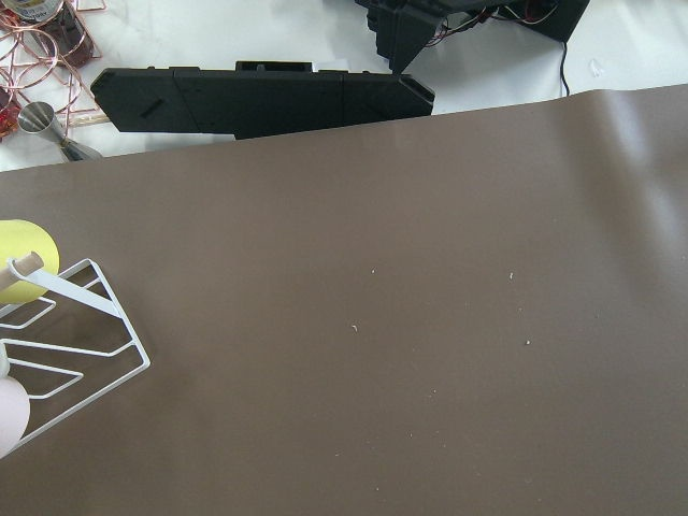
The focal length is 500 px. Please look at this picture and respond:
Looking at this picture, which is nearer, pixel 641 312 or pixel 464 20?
pixel 641 312

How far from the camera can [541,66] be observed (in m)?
0.729

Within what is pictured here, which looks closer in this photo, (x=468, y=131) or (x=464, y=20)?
(x=468, y=131)

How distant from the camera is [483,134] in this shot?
581mm

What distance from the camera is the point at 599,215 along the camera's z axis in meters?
0.554

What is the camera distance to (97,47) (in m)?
0.718

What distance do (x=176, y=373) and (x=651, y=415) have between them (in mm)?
475

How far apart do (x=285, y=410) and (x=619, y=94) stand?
53.2 centimetres

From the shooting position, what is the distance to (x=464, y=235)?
545mm

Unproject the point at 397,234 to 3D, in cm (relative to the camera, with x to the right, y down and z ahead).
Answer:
(5.7, -2.8, 54.5)

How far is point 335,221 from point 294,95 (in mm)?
154

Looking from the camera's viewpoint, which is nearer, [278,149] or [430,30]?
[278,149]

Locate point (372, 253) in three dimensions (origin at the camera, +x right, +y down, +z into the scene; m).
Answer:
(0.030, -0.008, 0.538)

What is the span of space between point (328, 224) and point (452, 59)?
1.175 ft

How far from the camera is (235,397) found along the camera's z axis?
49.4 cm

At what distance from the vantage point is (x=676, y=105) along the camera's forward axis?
0.596m

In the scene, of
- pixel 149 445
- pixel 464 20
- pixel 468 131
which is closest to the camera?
pixel 149 445

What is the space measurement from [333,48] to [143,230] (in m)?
0.390

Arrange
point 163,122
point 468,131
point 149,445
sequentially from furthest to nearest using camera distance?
point 163,122 > point 468,131 > point 149,445

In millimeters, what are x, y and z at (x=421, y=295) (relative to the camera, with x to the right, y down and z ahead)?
(81, 36, 526)

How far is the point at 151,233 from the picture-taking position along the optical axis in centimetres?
54.0

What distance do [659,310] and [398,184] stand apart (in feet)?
1.006

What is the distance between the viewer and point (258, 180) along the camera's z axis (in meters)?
0.560
